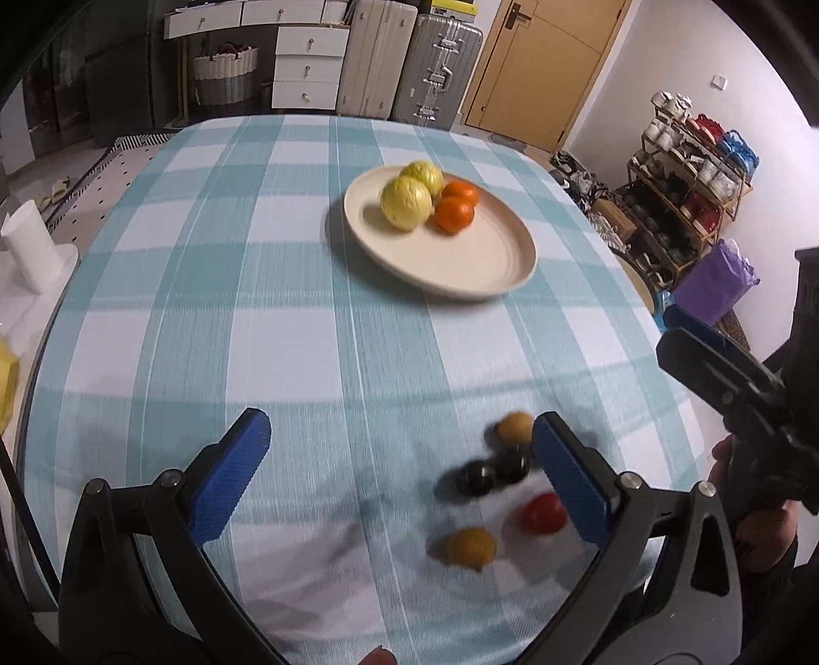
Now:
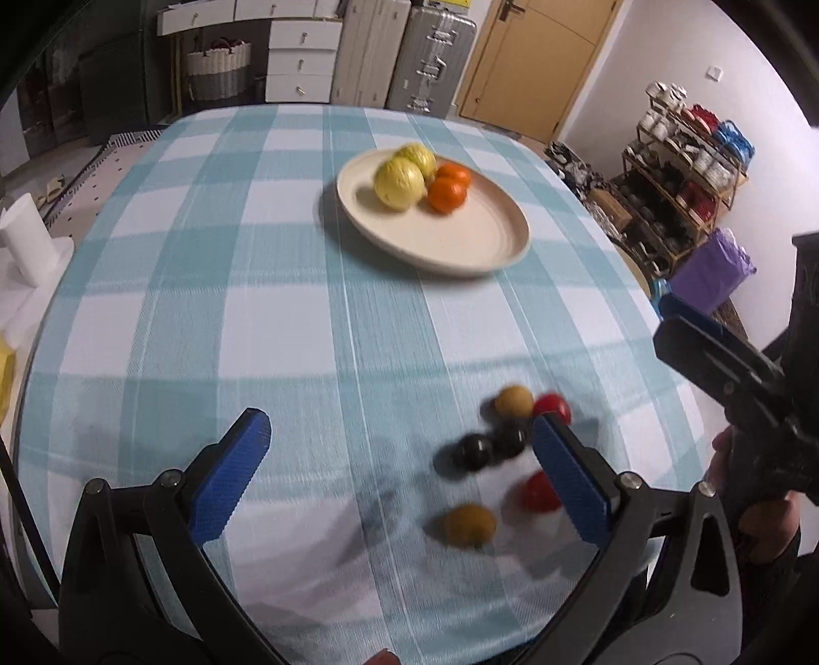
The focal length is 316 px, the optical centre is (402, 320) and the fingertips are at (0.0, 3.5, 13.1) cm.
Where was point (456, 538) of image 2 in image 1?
[457, 560]
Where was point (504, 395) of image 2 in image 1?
[508, 421]
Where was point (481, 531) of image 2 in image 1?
[482, 554]
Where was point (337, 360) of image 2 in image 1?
[343, 385]
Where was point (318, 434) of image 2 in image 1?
[325, 457]
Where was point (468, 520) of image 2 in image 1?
[470, 543]
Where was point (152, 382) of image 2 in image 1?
[158, 403]
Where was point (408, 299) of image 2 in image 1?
[414, 323]
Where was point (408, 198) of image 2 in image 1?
[415, 218]
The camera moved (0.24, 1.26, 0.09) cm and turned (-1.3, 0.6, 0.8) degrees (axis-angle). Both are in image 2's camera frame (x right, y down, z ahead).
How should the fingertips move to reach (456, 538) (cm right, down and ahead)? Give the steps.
Match in image 1: (457, 560)
Lens distortion: too large to triangulate
Estimated depth ≈ 13.6 cm
Right of the camera ≈ 2.9 cm
Down from the camera ≈ 11.6 cm
From the fingertips = (right, down, depth) − fingertips = (2.9, 11.6, 13.6) − (0.0, 3.5, 13.1) = (2.9, 8.1, 0.5) cm
Between the fingers? no
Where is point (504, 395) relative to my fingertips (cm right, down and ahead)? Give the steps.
Match in image 1: (508, 421)
Lens distortion: too large to triangulate
Estimated depth ≈ 18.8 cm
Right of the camera ≈ 6.5 cm
Down from the camera ≈ 4.7 cm
From the fingertips = (right, down, depth) − fingertips = (6.5, 4.7, 18.8) − (0.0, 3.5, 13.1) = (6.5, 1.2, 5.7) cm
Between the fingers? no
